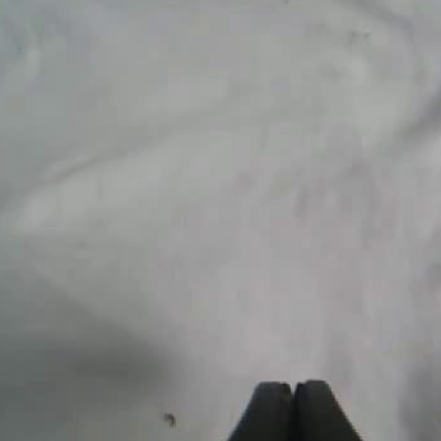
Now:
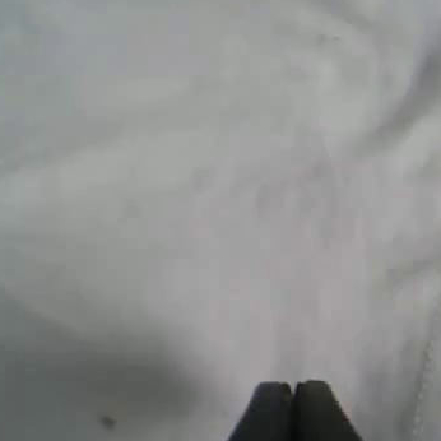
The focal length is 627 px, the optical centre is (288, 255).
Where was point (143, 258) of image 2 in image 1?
[184, 263]
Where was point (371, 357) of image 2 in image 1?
[415, 354]
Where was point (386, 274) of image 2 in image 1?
[427, 271]
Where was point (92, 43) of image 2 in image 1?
[124, 52]
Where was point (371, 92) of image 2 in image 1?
[404, 90]
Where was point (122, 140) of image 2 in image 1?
[158, 147]
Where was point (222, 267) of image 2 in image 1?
[262, 269]
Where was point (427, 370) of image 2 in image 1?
out of view
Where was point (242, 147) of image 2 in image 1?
[278, 149]
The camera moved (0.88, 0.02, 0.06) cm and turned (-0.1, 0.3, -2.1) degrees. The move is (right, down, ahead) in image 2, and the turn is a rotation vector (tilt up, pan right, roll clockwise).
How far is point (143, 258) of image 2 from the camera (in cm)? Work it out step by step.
In image 1: (184, 263)
Lens distortion: small
Without the rotation = (184, 263) rotated by (0.1, -0.3, 2.1) degrees = (180, 258)
Disparity in x = 180 - 143 = 37 px
Pixels from centre = 180 - 288 = -108 px
Depth = (focal length * move right - pixels from centre * move ahead) / disparity = (627 * 0.88 - (-108) * 0.06) / 37 = (551.76 - (-6.48)) / 37 = 558.24 / 37 = 15.1 cm
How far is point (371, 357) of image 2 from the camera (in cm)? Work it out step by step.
In image 1: (415, 354)
Lens distortion: small
Without the rotation = (415, 354) rotated by (0.1, -0.3, 2.1) degrees = (408, 357)
Disparity in x = 408 - 371 = 37 px
Pixels from centre = 408 - 288 = 120 px
Depth = (focal length * move right - pixels from centre * move ahead) / disparity = (627 * 0.88 - 120 * 0.06) / 37 = (551.76 - 7.2) / 37 = 544.56 / 37 = 14.7 cm
